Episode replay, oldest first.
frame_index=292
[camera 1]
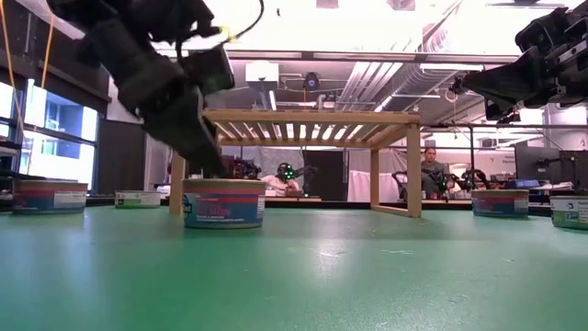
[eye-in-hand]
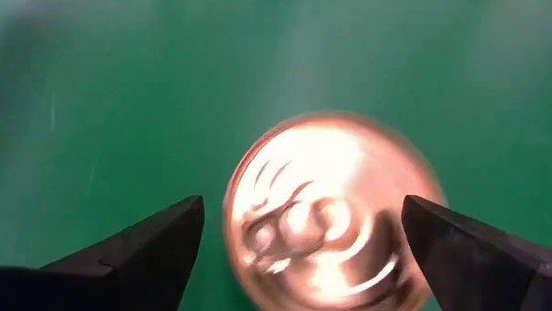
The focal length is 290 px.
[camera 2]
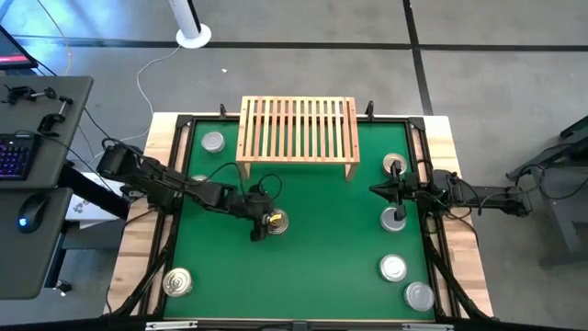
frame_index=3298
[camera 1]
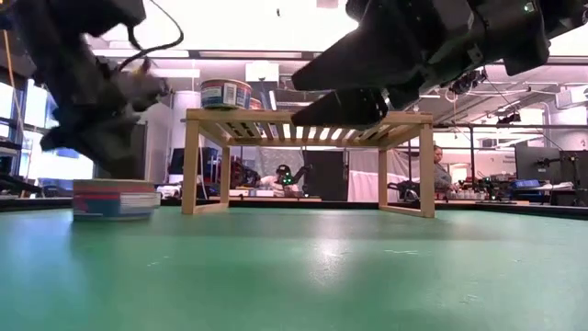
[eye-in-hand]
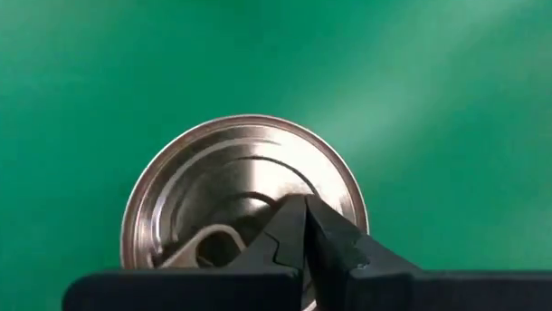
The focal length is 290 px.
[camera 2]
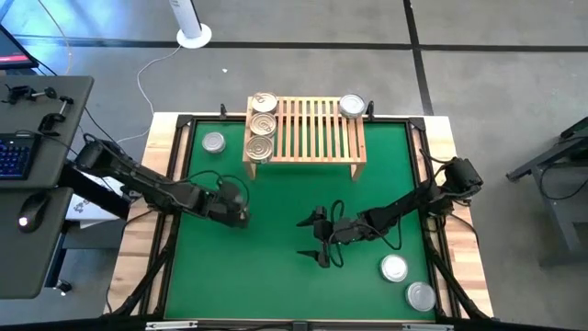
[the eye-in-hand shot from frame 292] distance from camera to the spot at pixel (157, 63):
188 mm
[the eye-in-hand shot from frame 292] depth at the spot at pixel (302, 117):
178 mm
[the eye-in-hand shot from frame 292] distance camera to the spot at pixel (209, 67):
189 mm
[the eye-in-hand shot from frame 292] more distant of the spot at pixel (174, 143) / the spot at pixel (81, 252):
the spot at pixel (174, 143)
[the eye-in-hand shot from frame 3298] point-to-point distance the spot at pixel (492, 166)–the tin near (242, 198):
144 mm
